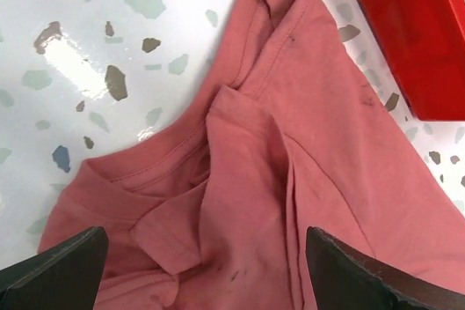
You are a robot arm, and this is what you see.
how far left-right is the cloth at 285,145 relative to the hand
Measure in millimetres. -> right 50
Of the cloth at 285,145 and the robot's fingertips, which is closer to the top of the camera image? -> the cloth at 285,145
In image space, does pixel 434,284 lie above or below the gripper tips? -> below
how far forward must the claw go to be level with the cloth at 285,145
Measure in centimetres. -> 8.9
